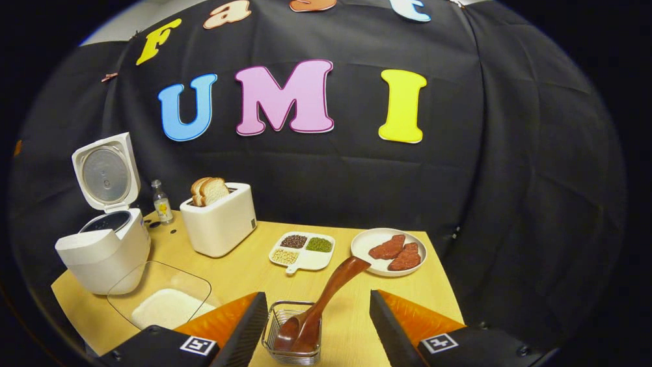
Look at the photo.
the wooden spoon at x=323, y=304–the small bottle at x=162, y=202 distance: 737 mm
foreground pick, the wooden spoon at x=323, y=304 vs the small bottle at x=162, y=202: the wooden spoon
estimated depth of the point at x=354, y=171: 707 mm
the point at x=399, y=258 ↔ the white toaster at x=219, y=223 distance: 460 mm
nearer the camera, the white toaster at x=219, y=223 or the wooden table at x=356, y=353: the wooden table
lens-to-point at x=246, y=56 distance: 607 mm
